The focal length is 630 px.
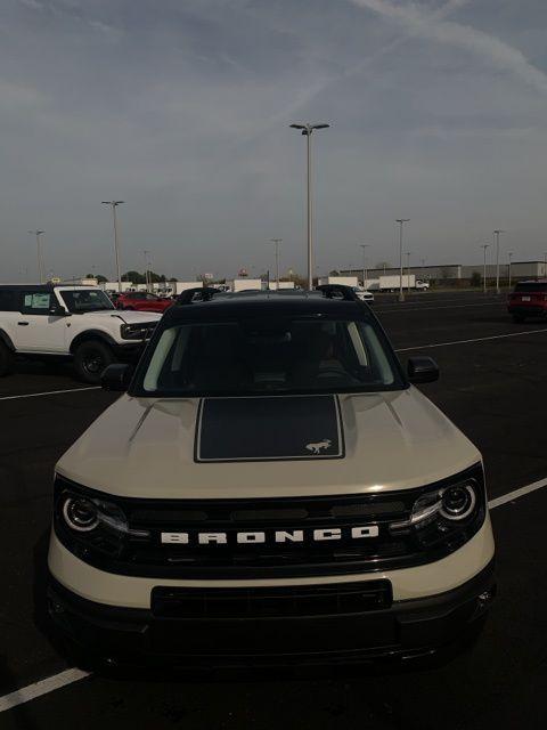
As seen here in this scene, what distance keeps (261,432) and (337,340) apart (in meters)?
1.49

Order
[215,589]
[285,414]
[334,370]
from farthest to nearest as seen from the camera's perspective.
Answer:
[334,370], [285,414], [215,589]

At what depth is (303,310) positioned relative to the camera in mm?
4121

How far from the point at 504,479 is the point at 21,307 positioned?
10.4m

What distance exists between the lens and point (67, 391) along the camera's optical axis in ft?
36.6

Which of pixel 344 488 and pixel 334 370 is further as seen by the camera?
pixel 334 370

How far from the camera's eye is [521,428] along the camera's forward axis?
769 cm

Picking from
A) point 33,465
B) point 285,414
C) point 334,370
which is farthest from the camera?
point 33,465

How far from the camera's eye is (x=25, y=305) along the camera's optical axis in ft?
42.1

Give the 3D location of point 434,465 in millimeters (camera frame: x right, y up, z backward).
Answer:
(628, -393, -2473)

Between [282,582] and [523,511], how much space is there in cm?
321

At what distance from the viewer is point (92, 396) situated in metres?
10.6

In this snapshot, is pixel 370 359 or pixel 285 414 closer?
pixel 285 414

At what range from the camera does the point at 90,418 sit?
8625 millimetres

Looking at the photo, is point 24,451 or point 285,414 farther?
point 24,451

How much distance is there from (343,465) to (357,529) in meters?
0.25

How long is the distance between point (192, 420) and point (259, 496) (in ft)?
2.67

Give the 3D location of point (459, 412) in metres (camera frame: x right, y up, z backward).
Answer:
(2.55, -0.65, -8.69)

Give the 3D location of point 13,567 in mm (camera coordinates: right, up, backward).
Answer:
(-1615, -1254, -3936)

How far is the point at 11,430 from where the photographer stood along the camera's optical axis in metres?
8.01

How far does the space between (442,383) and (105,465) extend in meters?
9.49

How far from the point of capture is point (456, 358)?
49.8ft

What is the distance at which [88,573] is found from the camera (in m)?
2.35
